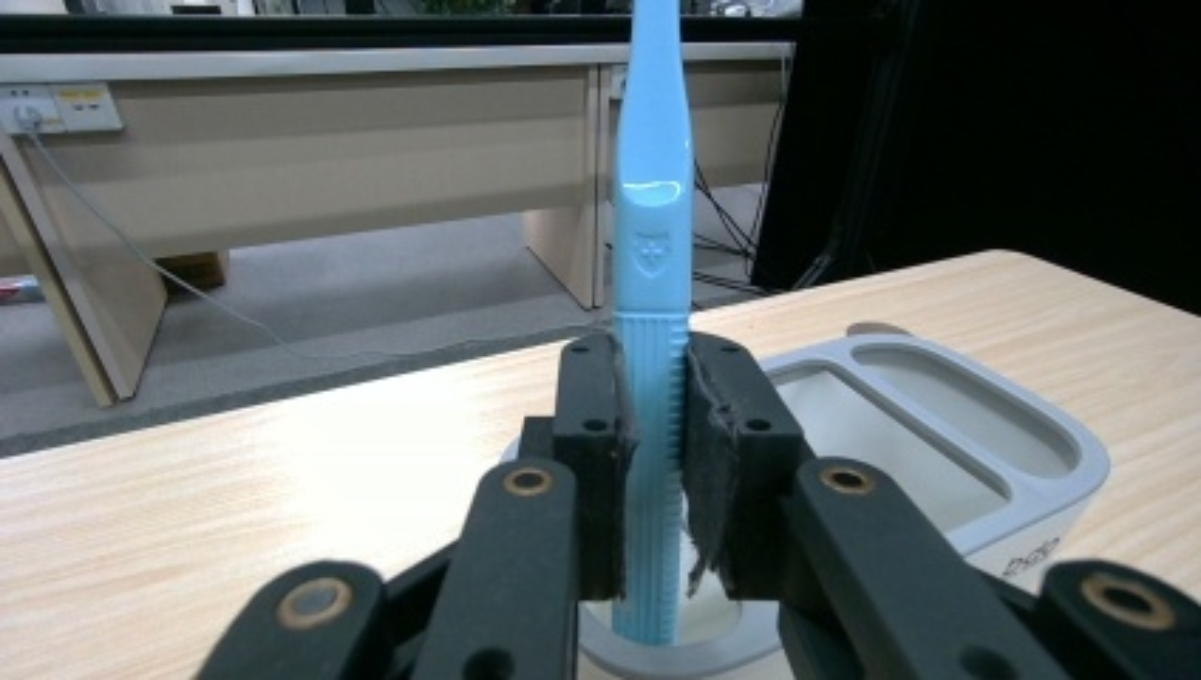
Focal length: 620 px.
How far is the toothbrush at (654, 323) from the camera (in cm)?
9.7
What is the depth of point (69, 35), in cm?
75.1
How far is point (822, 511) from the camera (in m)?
0.064
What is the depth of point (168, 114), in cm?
118.5
